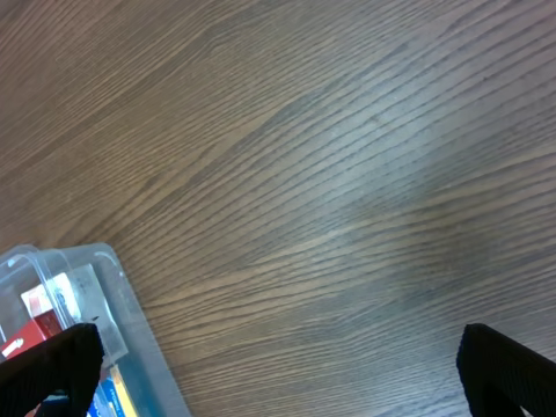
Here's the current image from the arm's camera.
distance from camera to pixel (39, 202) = 44.3 centimeters.
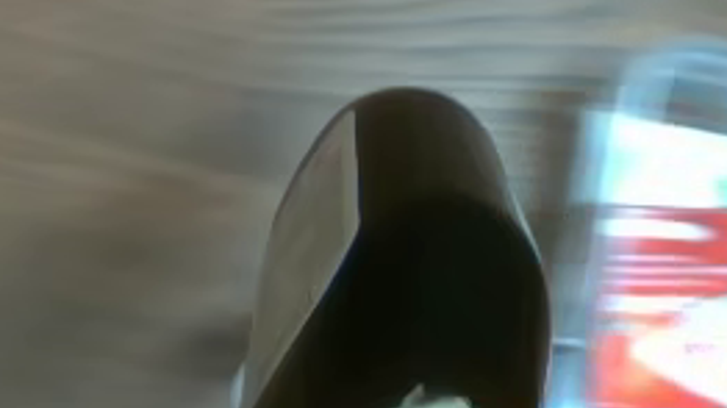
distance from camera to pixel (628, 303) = 36.0 centimeters.
